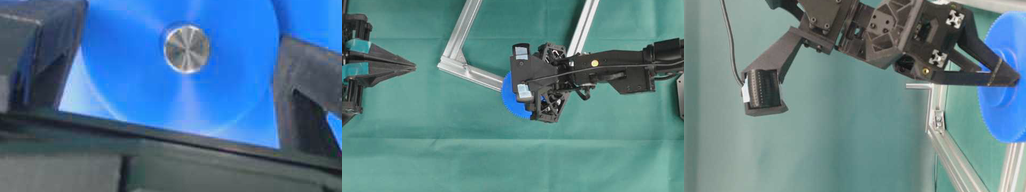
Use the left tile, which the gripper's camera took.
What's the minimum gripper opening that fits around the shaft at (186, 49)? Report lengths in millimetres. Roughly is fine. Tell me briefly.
Best guess: 11mm.
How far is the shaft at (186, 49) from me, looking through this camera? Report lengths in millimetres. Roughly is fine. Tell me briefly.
181mm or so.
